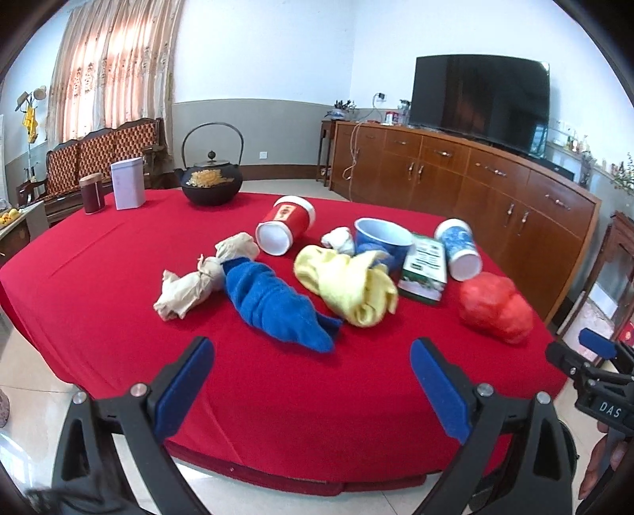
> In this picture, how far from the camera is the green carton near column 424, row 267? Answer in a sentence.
Along the camera's viewing axis, the green carton near column 424, row 267 is 0.268 m out.
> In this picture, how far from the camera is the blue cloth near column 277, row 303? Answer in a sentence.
Along the camera's viewing axis, the blue cloth near column 277, row 303 is 0.195 m out.
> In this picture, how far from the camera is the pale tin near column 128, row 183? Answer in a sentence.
Along the camera's viewing axis, the pale tin near column 128, row 183 is 0.450 m out.
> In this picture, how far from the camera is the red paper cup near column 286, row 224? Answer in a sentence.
Along the camera's viewing axis, the red paper cup near column 286, row 224 is 0.319 m out.
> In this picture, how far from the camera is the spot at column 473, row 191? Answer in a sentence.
Along the camera's viewing axis, the spot at column 473, row 191 is 1.043 m out.
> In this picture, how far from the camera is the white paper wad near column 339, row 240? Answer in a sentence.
Along the camera's viewing axis, the white paper wad near column 339, row 240 is 0.330 m out.
